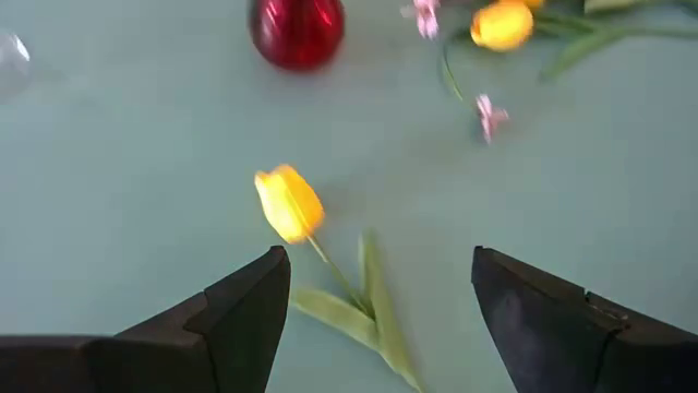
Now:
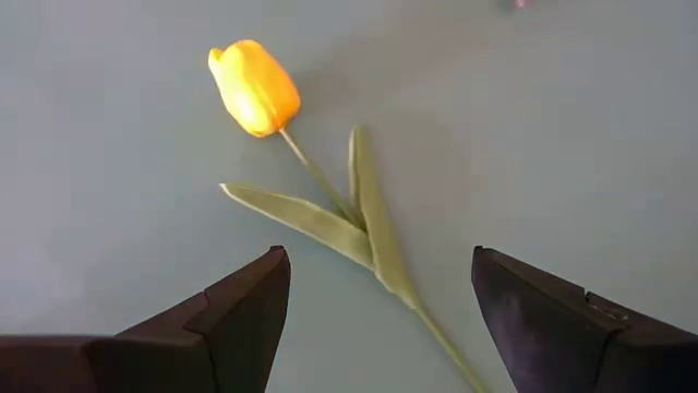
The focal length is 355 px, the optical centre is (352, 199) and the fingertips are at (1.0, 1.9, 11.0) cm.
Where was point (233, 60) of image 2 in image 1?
[276, 183]
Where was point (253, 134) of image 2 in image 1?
[287, 239]
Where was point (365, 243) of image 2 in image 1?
[374, 330]
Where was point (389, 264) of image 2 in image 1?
[394, 346]
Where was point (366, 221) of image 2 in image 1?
[375, 310]
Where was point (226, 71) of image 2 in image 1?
[269, 191]
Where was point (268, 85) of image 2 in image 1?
[301, 201]
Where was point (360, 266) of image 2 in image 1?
[371, 351]
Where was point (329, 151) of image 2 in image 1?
[345, 251]
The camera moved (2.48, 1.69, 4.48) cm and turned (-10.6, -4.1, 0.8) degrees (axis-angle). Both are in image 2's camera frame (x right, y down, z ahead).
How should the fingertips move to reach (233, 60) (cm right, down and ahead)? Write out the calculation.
Same point in image 1: (276, 183)
Lens distortion: small
With the camera's turn undone = (276, 183) rotated by (10.6, 4.1, -0.8) degrees = (300, 117)
Parallax in x = 300 - 233 = 67 px
Pixels from centre = 300 - 352 = -52 px
Depth = (focal length * move right - pixels from centre * move ahead) / parallax = (355 * 2.48 - (-52) * 4.48) / 67 = (880.4 - (-232.96)) / 67 = 1113.36 / 67 = 16.6 cm
Right of the camera = (x - centre x) * depth / focal length = (233 - 352) * 16.6 / 355 = -5.6 cm
Down from the camera = (y - centre y) * depth / focal length = (60 - 199) * 16.6 / 355 = -6.5 cm
Offset = (right, down, depth) - fingertips = (-5.6, -6.5, 16.6) - (1.0, 1.9, 11.0) = (-6.6, -8.4, 5.6) cm
Between the fingers? no
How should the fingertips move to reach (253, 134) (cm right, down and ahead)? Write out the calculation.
Same point in image 1: (287, 239)
Lens distortion: small
With the camera's turn undone = (287, 239) rotated by (10.6, 4.1, -0.8) degrees = (313, 174)
Parallax in x = 313 - 253 = 60 px
Pixels from centre = 313 - 352 = -39 px
Depth = (focal length * move right - pixels from centre * move ahead) / parallax = (355 * 2.48 - (-39) * 4.48) / 60 = (880.4 - (-174.72)) / 60 = 1055.12 / 60 = 17.6 cm
Right of the camera = (x - centre x) * depth / focal length = (253 - 352) * 17.6 / 355 = -4.9 cm
Down from the camera = (y - centre y) * depth / focal length = (134 - 199) * 17.6 / 355 = -3.2 cm
Offset = (right, down, depth) - fingertips = (-4.9, -3.2, 17.6) - (1.0, 1.9, 11.0) = (-5.9, -5.1, 6.6) cm
Between the fingers? no
